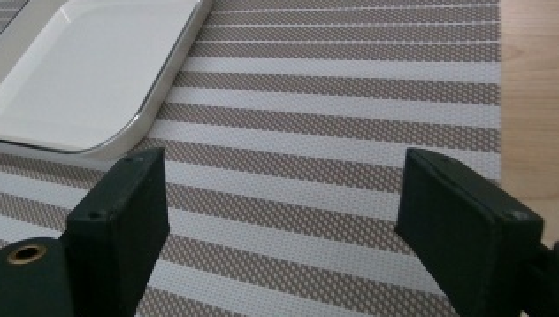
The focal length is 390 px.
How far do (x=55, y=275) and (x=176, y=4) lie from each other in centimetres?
22.8

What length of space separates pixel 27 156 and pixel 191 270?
130mm

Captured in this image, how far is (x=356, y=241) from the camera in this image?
5.62 inches

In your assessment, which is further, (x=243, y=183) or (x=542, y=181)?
(x=243, y=183)

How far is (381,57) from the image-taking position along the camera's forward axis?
0.185 m

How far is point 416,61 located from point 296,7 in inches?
3.07

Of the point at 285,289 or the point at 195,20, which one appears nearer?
the point at 285,289

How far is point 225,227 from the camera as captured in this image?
15.7cm

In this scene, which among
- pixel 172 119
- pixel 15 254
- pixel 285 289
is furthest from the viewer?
pixel 172 119

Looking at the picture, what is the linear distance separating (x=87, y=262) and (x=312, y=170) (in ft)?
0.351

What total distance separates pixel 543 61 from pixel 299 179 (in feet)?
0.367

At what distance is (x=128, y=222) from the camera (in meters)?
0.072

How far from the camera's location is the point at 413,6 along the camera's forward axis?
0.198 metres

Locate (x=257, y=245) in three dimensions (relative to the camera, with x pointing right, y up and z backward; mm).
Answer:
(-9, -34, -150)

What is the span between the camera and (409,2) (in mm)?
200

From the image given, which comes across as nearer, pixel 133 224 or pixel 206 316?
pixel 133 224

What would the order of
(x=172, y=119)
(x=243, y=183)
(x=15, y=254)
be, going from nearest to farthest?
(x=15, y=254) → (x=243, y=183) → (x=172, y=119)

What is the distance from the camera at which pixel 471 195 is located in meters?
0.077

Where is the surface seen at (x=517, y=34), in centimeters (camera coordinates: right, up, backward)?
(10.4, 5.5, -17.5)

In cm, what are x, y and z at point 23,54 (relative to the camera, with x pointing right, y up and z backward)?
(-18.4, 7.5, -26.2)

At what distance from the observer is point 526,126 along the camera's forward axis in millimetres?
152

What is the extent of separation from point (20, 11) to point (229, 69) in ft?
0.577

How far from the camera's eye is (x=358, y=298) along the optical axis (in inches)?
5.23
